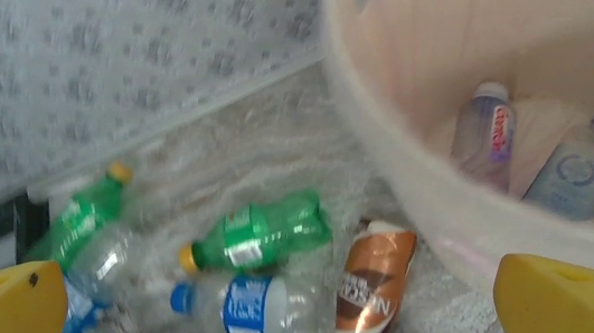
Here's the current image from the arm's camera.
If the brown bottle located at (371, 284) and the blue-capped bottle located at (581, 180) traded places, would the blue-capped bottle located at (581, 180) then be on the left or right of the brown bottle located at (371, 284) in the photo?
left
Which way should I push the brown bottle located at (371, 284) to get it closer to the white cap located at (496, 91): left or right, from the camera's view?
right
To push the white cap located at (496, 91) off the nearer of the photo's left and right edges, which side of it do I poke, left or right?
left
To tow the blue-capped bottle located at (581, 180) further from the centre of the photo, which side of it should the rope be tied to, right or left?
right
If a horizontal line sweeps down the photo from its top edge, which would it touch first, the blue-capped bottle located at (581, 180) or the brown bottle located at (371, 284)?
the blue-capped bottle
